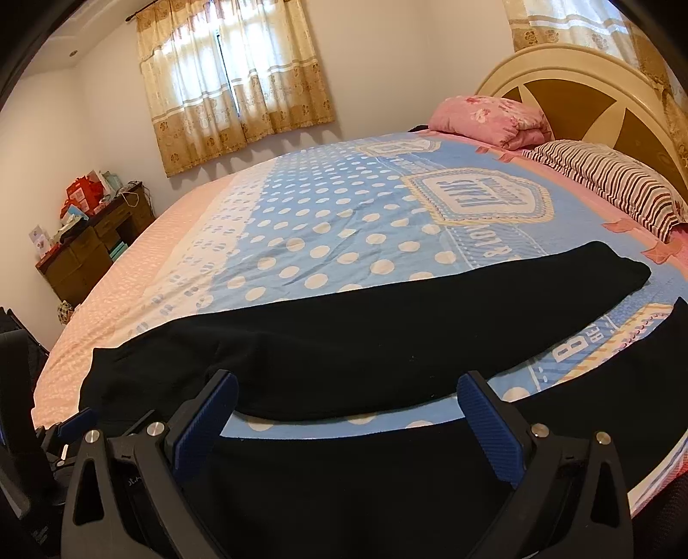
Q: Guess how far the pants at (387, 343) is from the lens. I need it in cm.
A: 24.1cm
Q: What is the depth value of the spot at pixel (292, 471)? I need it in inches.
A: 6.4in
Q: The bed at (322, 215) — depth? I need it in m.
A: 0.492m
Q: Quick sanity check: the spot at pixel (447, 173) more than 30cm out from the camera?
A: yes
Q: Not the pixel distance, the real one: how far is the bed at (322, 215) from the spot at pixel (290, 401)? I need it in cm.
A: 37.5cm
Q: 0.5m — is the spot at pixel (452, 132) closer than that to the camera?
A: no
